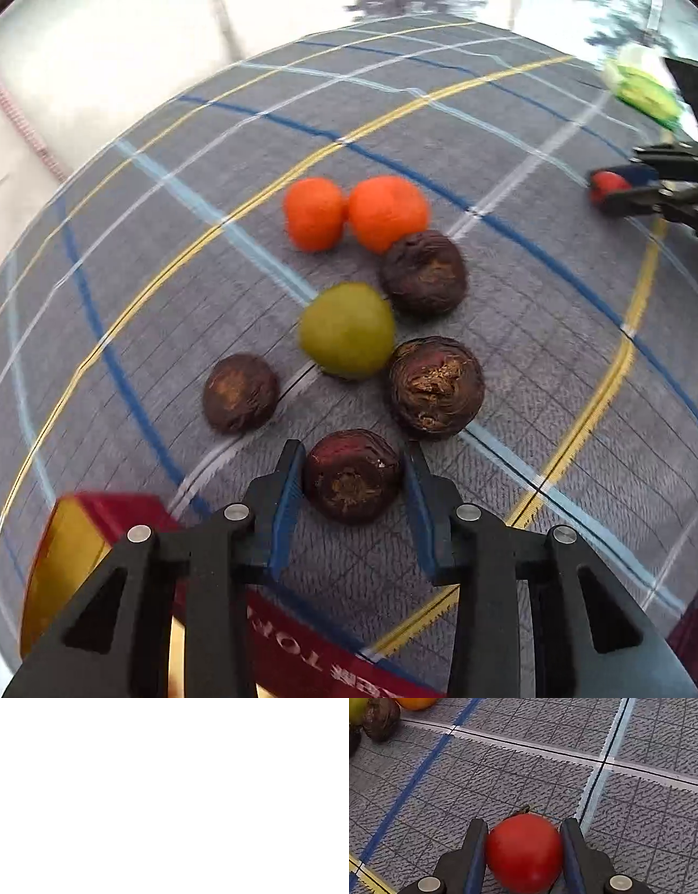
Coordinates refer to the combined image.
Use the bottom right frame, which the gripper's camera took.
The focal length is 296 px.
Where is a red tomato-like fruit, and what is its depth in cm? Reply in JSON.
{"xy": [525, 853], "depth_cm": 9.9}
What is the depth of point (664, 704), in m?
0.164
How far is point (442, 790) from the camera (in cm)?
16.5
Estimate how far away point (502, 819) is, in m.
0.144
